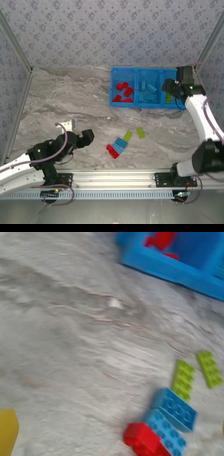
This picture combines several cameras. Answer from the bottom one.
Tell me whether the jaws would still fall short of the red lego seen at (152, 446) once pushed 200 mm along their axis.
No
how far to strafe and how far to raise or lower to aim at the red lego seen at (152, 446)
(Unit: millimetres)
38 mm to the right, then 141 mm down
